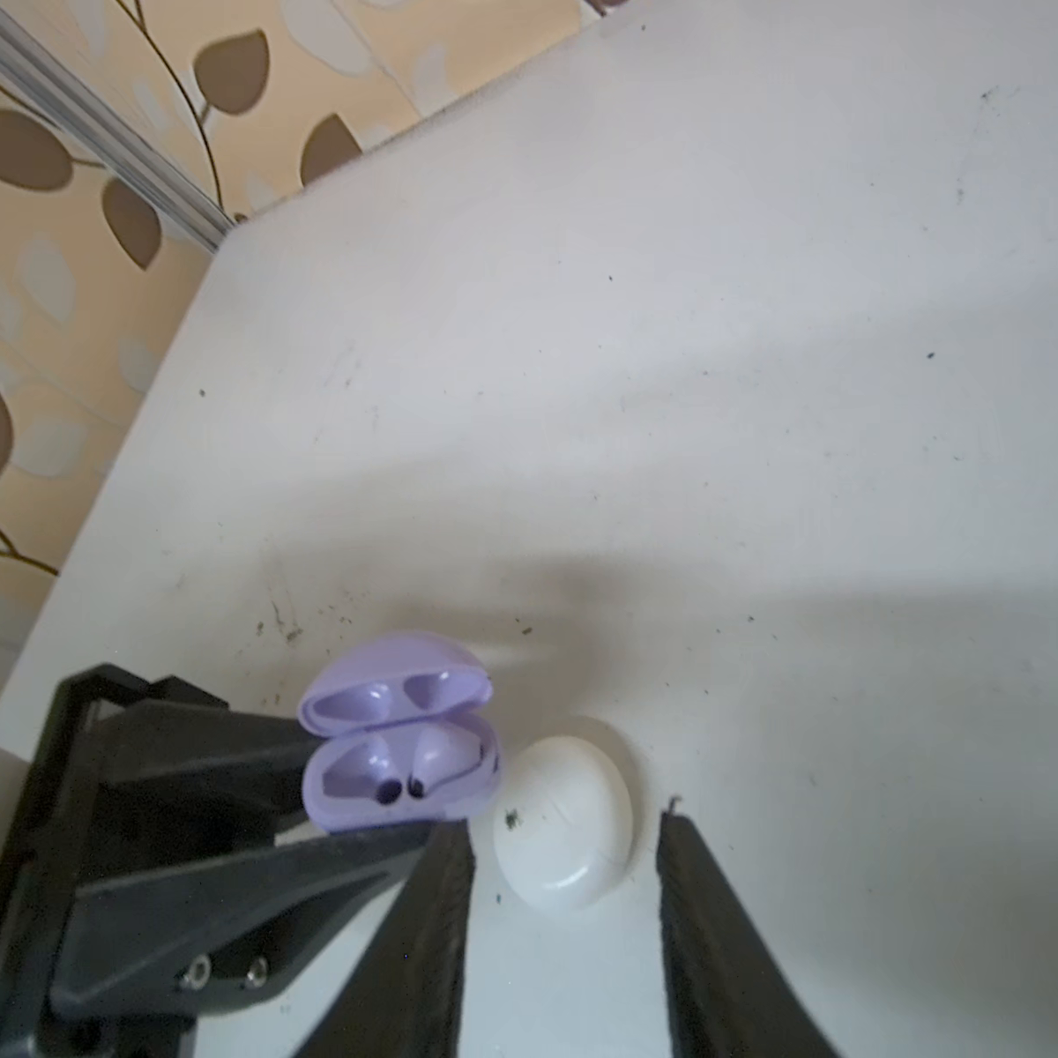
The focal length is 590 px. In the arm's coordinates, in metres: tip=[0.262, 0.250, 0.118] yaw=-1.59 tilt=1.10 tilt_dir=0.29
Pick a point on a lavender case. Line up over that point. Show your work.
Lavender case: at (409, 758)
Going straight down, the gripper lands at: (743, 881)
Offset right in the picture: about -0.065 m
Offset up in the picture: about 0.025 m
Picture right, in the arm's axes = (cos(yaw), sin(yaw)) = (cos(-1.59), sin(-1.59)) = (-0.019, -1.000)
Picture up, in the arm's axes = (-sin(yaw), cos(yaw)) = (1.000, -0.019)
Move = offset right * picture right + offset up * picture up = -0.065 * (-0.019, -1.000) + 0.025 * (1.000, -0.019) = (0.026, 0.065) m
Target = tip + move = (0.262, 0.250) + (0.026, 0.065) = (0.288, 0.315) m
Distance to move = sqrt(0.026^2 + 0.065^2) = 0.070 m
Lined up before moving (within 0.02 m)? 0.070 >= 0.02, so no
